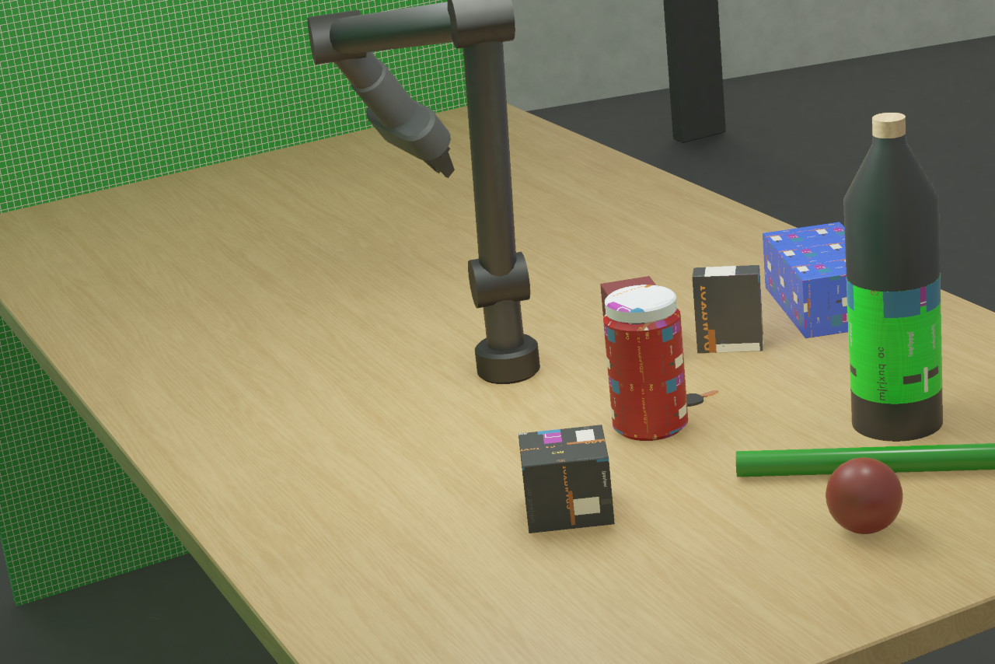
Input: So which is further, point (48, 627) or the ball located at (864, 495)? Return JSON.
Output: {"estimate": "point (48, 627)"}
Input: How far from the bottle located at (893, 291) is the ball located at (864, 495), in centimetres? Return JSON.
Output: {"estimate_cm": 23}
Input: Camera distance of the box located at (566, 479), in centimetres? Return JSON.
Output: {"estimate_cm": 175}
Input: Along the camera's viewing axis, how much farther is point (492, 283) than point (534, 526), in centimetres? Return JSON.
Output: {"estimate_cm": 29}
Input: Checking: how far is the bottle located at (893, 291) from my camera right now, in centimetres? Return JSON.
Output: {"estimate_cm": 181}
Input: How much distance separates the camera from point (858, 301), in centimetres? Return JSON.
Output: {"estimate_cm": 184}
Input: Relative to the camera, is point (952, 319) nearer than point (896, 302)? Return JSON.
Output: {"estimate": false}
